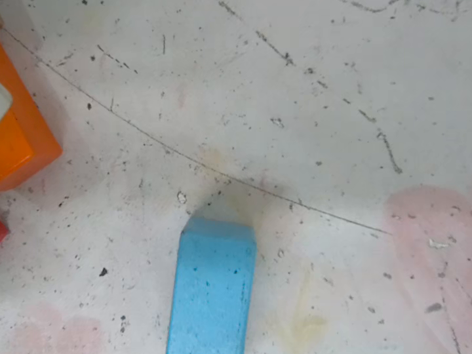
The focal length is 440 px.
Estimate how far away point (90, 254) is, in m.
0.198
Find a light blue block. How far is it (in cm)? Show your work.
Position in the image: (217, 244)
Edges: (171, 307), (247, 316)
Span in pixels = sqrt((247 - 171)**2 + (316 - 307)**2) = 77 px
Actual span ~ 2.8 cm
Depth = focal length * actual span / span in pixels = 440 * 2.8 / 77 = 16.0 cm
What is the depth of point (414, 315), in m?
0.183
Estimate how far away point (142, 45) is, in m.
0.196
